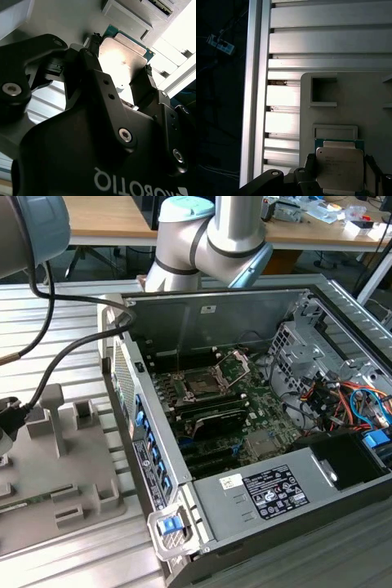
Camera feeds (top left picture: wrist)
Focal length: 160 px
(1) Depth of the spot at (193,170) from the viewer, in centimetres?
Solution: About 8 centimetres from the camera.
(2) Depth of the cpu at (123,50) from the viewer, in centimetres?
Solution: About 15 centimetres from the camera.
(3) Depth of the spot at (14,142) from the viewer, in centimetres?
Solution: About 6 centimetres from the camera.
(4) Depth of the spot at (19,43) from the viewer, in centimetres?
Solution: About 9 centimetres from the camera.
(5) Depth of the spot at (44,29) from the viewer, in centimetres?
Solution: About 20 centimetres from the camera.
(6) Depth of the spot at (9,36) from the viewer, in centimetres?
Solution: About 21 centimetres from the camera.
